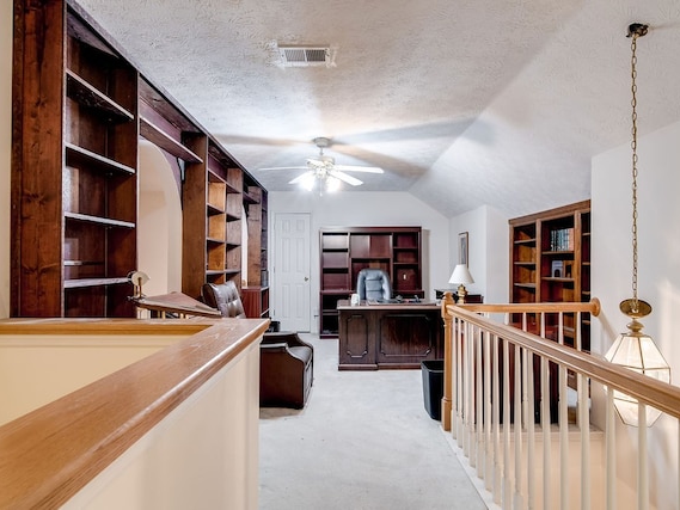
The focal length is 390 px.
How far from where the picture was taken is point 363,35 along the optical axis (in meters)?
2.17

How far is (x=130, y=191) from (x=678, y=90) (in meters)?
3.13

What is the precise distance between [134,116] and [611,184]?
3409mm

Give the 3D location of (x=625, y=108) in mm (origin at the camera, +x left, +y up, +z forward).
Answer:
(-1814, 934, 2500)

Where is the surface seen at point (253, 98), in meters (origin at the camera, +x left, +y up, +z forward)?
(0.66, 1.19, 3.01)

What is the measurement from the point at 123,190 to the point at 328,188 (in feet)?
7.77

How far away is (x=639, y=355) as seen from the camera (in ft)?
6.54

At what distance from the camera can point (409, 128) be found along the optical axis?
371cm

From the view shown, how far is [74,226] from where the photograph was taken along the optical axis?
213 centimetres

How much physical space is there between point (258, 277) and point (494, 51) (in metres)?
4.40

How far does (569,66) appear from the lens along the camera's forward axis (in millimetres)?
2353

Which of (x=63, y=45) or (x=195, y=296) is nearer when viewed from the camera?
(x=63, y=45)

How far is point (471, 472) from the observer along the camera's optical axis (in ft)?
7.63

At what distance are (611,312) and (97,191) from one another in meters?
3.70

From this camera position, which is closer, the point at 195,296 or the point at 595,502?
the point at 595,502

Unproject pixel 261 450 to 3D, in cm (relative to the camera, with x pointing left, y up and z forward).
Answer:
(52, -130, 261)

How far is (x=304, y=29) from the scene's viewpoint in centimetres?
212

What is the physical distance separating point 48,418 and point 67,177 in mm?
1818

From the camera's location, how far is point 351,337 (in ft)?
14.7

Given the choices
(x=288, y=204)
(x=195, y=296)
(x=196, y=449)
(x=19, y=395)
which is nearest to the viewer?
(x=196, y=449)

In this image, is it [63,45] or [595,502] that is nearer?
[63,45]

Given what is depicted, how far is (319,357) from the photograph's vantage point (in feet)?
16.8

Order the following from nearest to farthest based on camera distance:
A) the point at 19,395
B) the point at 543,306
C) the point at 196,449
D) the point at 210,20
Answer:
the point at 196,449 < the point at 19,395 < the point at 210,20 < the point at 543,306
